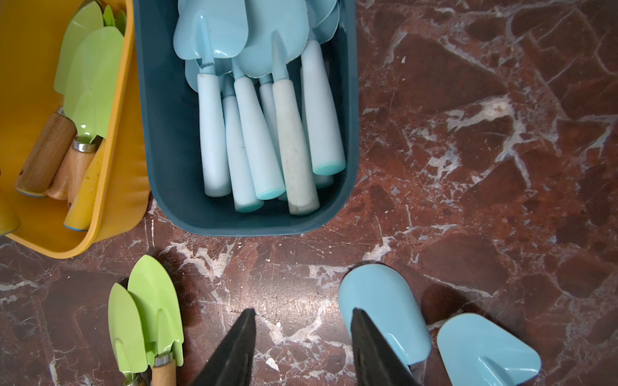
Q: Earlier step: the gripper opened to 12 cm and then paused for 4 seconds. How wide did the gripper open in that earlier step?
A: 12 cm
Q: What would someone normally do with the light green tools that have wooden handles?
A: They look like small hand trowels, normally used for digging and moving soil in a garden.
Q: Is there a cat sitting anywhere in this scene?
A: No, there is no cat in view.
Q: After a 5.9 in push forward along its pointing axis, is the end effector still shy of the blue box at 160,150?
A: no
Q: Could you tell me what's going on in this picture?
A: Black gripper fingers hover over a reddish-brown marbled surface where pale blue and light green trowels lie loose beside a dark blue bin and a yellow bin that hold more of them.
